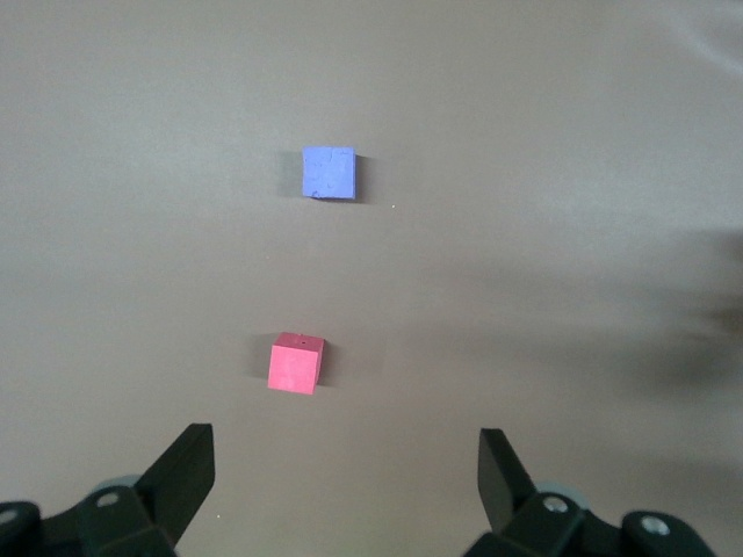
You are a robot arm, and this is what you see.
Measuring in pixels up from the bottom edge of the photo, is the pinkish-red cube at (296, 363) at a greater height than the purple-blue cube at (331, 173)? no
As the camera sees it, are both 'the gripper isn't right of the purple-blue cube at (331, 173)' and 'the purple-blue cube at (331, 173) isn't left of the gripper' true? no
